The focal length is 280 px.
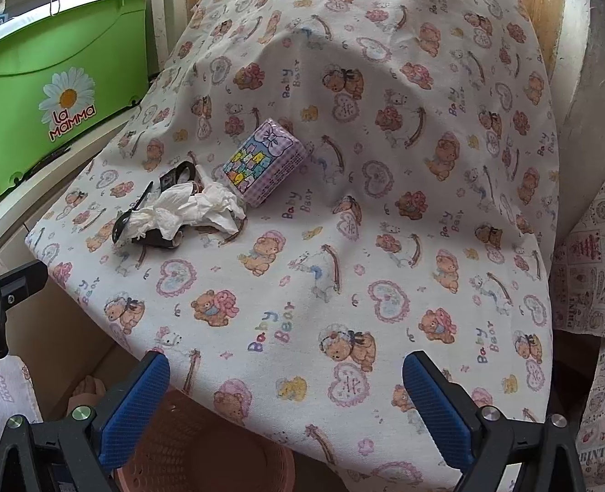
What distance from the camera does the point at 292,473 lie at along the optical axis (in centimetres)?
25.9

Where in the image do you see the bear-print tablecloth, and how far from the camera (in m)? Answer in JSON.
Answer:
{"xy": [379, 238], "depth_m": 0.243}

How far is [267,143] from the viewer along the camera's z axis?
0.24 metres

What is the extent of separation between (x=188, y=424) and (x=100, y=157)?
18.29 inches

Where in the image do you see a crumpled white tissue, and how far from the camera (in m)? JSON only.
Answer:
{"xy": [192, 211], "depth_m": 0.228}

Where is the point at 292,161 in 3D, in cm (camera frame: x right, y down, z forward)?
(-0.8, -7.5, 24.4)

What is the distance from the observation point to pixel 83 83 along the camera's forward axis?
31.1cm

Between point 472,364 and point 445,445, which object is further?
point 472,364

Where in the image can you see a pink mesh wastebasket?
(206, 490)

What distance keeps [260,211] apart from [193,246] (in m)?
0.07

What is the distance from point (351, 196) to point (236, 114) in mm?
150

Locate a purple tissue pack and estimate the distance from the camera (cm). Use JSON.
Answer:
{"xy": [263, 165], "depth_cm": 23.7}

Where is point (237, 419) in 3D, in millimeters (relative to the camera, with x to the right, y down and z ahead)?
(-38, 103, 141)

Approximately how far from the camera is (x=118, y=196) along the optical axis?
27.3 centimetres

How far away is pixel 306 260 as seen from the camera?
208mm

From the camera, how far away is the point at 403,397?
14.8 centimetres

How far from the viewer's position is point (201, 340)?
167mm

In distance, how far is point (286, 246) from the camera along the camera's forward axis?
232 mm

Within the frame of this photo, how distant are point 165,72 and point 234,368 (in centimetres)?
44.9

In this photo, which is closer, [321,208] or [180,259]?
[180,259]

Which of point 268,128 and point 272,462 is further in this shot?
point 272,462
